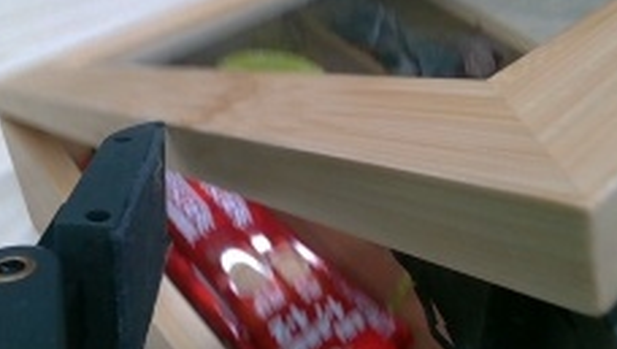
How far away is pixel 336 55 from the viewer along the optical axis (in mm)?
284

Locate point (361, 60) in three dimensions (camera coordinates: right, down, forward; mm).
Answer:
(24, -55, 284)

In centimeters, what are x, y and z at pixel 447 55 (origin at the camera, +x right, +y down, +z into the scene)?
(6.3, -5.5, 27.6)

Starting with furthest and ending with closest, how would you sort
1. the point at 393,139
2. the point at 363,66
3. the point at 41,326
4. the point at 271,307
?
the point at 363,66 > the point at 271,307 > the point at 393,139 > the point at 41,326

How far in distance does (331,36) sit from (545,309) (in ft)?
0.754

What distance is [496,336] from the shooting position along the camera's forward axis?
8.2cm

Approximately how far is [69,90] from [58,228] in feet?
0.422

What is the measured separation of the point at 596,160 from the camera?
0.070m

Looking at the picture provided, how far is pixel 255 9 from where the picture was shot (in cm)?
28.9

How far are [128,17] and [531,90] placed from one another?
0.365m

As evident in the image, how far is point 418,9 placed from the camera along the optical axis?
0.988 ft

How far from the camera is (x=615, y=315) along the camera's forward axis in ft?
0.227

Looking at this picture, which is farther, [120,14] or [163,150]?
[120,14]

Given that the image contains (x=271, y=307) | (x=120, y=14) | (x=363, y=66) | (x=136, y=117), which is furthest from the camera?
(x=120, y=14)

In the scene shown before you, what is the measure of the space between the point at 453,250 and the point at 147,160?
4.7 centimetres

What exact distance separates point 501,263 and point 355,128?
30mm

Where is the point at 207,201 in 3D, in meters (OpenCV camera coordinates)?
(-0.040, 0.010, 0.228)

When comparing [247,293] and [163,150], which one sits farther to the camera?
[247,293]

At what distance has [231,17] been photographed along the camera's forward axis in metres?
0.281

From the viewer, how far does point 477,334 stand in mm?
83

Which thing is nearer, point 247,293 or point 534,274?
point 534,274

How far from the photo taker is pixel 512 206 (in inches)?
2.73

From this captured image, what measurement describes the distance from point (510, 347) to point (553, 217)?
25mm
